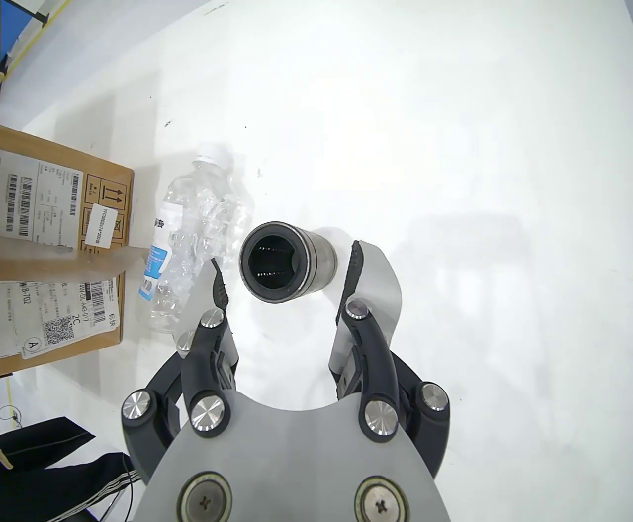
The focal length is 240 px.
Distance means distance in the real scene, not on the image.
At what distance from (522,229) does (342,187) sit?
13.5cm

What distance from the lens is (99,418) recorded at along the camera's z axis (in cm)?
33.8

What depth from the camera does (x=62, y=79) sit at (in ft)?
5.71

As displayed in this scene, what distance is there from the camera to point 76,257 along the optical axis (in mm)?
259

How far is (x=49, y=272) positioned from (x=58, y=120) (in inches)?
14.55

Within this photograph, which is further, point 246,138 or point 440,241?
point 246,138

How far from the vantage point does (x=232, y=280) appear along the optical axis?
25.0 centimetres

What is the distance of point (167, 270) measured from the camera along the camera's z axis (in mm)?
219

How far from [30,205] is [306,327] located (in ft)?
0.96

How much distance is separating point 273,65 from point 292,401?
329 mm

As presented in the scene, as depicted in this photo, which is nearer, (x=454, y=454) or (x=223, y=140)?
(x=454, y=454)

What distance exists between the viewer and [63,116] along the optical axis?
40.2 cm

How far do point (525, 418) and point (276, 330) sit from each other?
203mm

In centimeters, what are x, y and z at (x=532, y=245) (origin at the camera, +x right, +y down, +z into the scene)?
(15.9, -0.7, 15.0)

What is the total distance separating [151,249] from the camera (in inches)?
8.74

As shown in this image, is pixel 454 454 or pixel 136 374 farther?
pixel 136 374

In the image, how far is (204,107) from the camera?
268mm

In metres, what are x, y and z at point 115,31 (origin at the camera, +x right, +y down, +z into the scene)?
(-1.235, -1.524, 1.477)

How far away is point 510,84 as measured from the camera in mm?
154

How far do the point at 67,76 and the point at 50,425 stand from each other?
7.877 feet

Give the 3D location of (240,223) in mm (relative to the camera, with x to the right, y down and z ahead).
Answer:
(-62, -32, 243)
